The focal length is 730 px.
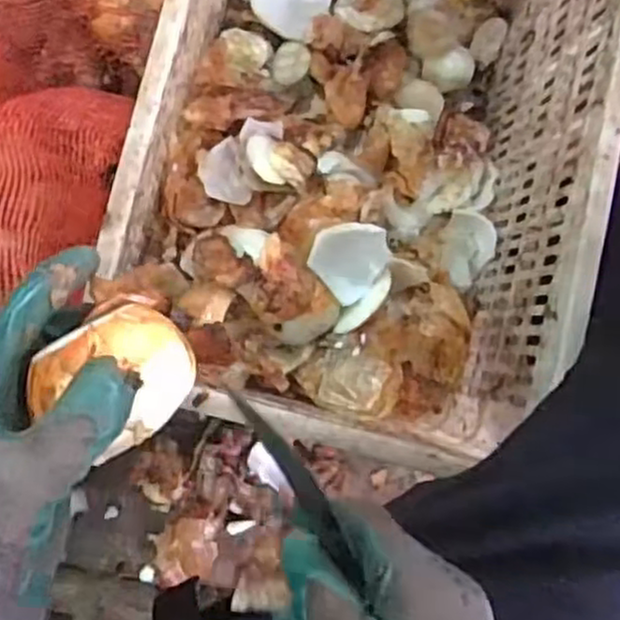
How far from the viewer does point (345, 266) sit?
65.8 centimetres

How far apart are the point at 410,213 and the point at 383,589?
46.9cm

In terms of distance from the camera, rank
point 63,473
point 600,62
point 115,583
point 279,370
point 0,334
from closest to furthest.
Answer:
point 63,473
point 0,334
point 600,62
point 279,370
point 115,583

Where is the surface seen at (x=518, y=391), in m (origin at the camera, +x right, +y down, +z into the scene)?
(0.163, 0.063, 0.610)

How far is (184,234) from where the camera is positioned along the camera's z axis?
2.125 feet

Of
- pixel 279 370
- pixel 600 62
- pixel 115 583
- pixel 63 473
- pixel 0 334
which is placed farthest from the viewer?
pixel 115 583

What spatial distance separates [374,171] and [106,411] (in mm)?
488

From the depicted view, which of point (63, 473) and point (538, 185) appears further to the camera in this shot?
point (538, 185)

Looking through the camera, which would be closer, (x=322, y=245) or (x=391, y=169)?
(x=322, y=245)

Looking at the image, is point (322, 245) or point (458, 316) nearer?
point (322, 245)

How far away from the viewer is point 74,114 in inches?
24.61

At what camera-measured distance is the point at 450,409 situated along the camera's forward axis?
2.435 ft

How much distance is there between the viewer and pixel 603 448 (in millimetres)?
460

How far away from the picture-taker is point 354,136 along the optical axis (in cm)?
79.3

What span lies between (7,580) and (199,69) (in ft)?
1.747

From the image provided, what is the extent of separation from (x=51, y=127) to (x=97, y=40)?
5.62 inches

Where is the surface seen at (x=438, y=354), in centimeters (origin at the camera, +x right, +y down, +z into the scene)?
(11.8, 3.9, 70.5)

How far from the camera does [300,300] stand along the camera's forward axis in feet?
2.083

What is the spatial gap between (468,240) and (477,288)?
0.050m

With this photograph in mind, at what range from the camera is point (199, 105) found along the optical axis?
2.209 ft

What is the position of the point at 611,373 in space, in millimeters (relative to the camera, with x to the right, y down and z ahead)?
(191, 39, 499)

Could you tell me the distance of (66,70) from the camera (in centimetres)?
69.5

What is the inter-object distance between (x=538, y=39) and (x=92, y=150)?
463 mm
